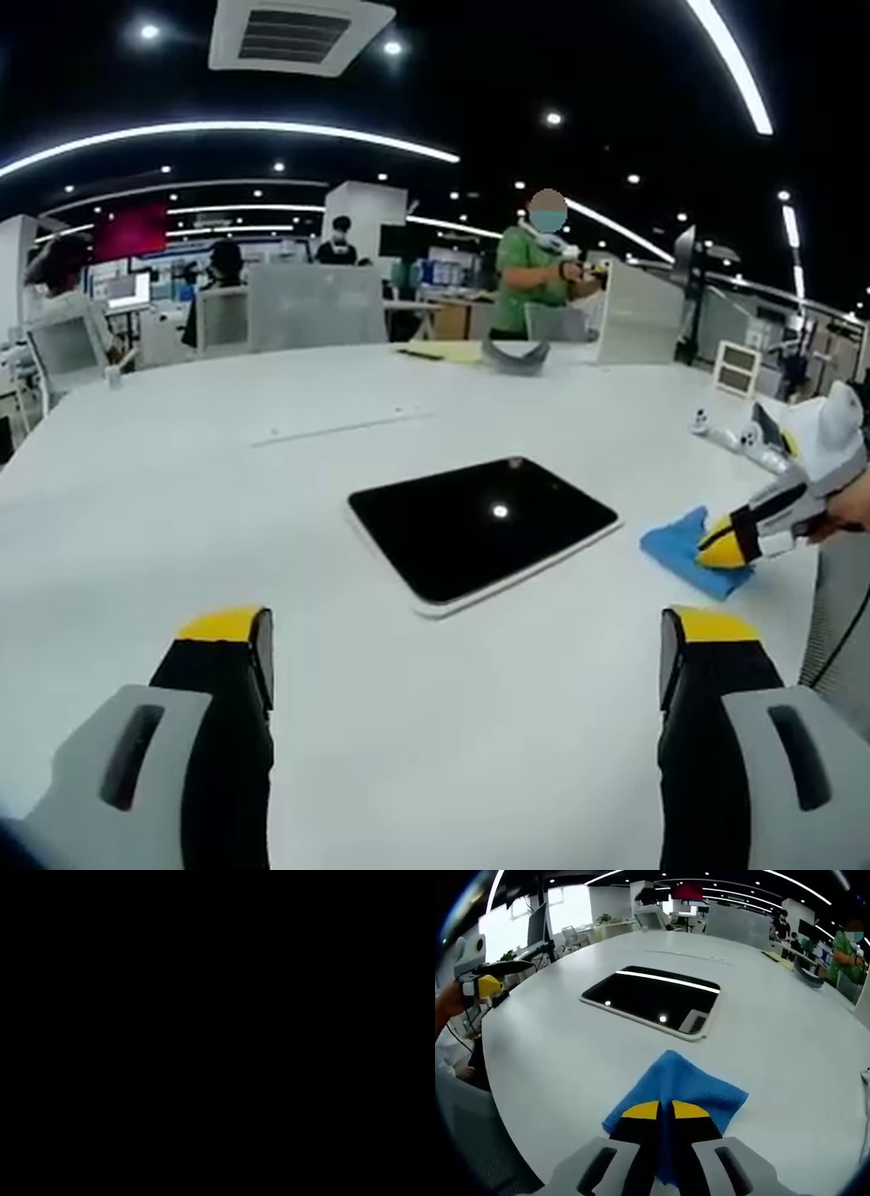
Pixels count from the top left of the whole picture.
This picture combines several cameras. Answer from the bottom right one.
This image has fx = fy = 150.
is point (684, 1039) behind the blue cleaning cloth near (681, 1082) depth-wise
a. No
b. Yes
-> b
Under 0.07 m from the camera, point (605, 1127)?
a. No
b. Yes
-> a
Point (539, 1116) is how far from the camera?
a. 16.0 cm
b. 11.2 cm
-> b
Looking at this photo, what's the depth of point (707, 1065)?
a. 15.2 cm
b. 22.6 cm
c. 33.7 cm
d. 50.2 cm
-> a
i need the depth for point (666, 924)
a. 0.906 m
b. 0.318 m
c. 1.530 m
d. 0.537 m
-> c
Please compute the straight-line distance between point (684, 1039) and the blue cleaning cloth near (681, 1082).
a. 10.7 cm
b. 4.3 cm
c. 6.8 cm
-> c
